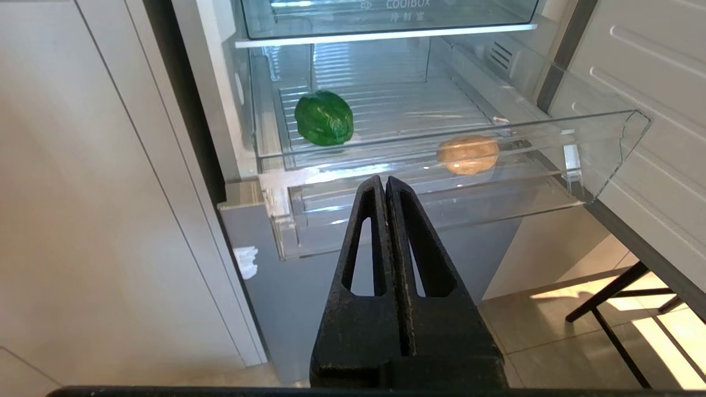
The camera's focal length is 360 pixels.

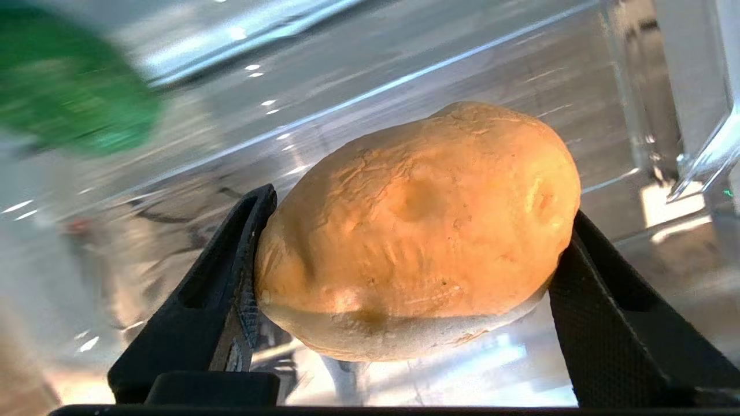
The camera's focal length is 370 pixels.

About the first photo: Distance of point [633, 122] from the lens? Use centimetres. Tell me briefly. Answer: The camera is 43.1 cm from point [633, 122].
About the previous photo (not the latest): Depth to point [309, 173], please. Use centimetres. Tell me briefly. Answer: Approximately 34.9 cm.
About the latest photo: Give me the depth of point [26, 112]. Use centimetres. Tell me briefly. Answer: 20.0 cm, roughly.
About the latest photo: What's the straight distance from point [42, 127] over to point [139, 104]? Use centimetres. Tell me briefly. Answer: Straight line: 5.0 cm.
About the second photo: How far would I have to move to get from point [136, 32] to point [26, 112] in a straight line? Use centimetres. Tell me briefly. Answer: My estimate is 9.9 cm.
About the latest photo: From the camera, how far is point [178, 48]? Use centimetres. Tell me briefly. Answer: 28.4 cm from the camera.
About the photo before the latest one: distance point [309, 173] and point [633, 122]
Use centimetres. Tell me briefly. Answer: Roughly 39.6 cm.
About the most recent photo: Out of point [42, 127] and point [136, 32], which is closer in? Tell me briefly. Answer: Point [42, 127], I think.
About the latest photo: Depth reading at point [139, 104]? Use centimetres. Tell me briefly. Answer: It's about 23.5 cm away.
